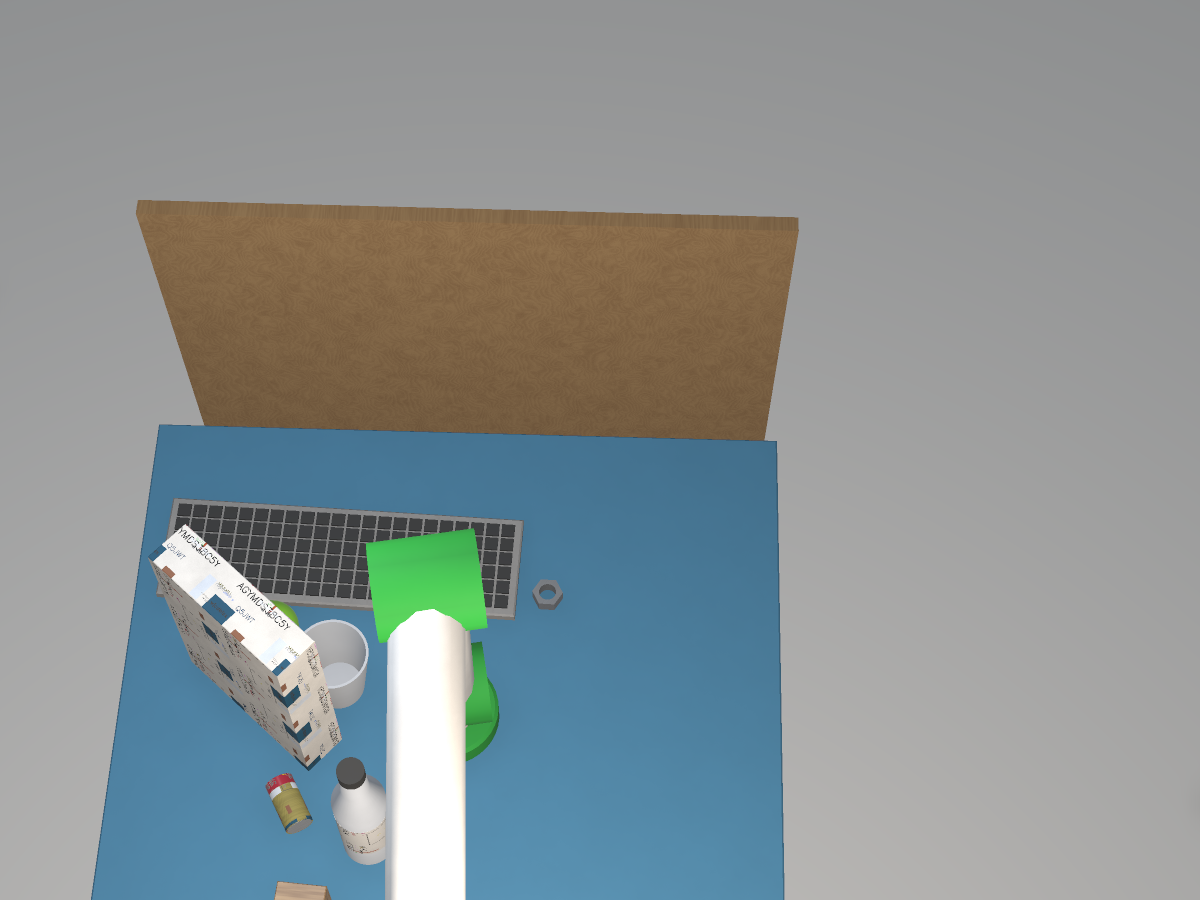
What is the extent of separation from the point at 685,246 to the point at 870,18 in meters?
1.493

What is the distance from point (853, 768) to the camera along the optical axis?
3197mm

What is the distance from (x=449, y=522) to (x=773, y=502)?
403 millimetres

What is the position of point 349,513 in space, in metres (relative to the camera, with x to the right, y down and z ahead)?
(-0.308, 0.078, 2.574)

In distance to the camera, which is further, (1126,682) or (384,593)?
(1126,682)

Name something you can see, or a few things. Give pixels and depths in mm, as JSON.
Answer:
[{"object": "bottle", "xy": [360, 812], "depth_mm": 2242}, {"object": "box", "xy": [247, 646], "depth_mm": 2189}]

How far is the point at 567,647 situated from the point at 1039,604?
110.5cm

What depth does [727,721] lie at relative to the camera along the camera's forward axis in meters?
2.465

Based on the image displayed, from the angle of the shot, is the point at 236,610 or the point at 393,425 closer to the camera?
the point at 236,610

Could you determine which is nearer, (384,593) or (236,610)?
(384,593)

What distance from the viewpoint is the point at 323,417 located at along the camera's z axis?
296.9 centimetres

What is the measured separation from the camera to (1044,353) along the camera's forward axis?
3551mm

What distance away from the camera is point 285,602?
8.270 ft

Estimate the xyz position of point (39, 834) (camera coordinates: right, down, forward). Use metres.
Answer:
(-0.840, 0.576, 3.136)

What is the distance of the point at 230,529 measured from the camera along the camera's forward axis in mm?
2559

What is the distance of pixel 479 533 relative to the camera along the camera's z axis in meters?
2.560

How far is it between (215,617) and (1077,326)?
1.878 meters

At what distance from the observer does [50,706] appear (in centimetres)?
323.3
